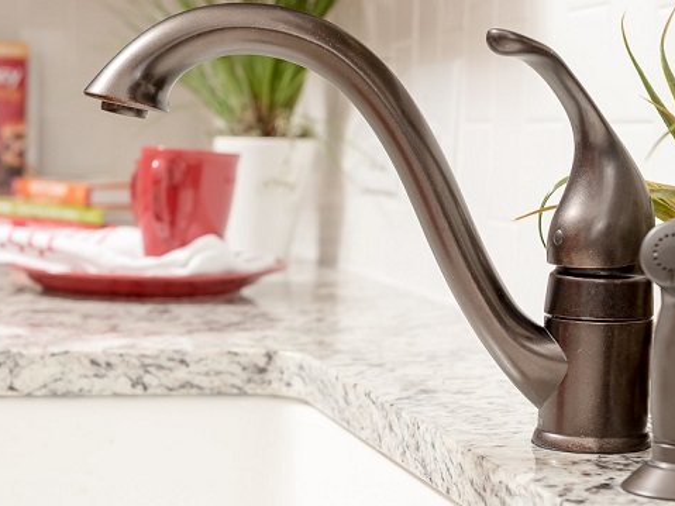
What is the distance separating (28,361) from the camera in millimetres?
1015

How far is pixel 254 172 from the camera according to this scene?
1.70 meters

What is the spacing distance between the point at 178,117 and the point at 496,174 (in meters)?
1.13

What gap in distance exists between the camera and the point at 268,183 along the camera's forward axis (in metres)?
1.70

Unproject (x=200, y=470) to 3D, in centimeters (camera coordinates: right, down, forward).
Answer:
(-11, 18, 107)

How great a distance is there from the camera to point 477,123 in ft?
4.41

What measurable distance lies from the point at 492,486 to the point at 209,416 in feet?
1.39

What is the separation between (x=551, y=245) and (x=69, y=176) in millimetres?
1699

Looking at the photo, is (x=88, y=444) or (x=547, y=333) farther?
(x=88, y=444)

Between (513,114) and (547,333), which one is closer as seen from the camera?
(547,333)

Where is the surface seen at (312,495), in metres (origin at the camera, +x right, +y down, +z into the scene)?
(-0.02, 0.19, 1.01)

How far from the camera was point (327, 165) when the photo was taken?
71.6 inches

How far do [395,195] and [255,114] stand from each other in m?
0.29

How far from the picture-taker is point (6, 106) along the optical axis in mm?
2250

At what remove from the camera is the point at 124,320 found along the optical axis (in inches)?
47.1

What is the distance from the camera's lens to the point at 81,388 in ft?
3.36

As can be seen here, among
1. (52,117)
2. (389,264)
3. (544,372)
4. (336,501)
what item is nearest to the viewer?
(544,372)

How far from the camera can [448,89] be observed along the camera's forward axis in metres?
1.42

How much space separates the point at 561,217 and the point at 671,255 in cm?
13

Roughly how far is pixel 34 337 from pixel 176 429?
5.5 inches

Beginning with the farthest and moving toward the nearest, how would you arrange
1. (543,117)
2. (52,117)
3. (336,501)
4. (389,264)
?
(52,117)
(389,264)
(543,117)
(336,501)

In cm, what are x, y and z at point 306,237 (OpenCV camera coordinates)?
(-4, -2, 185)
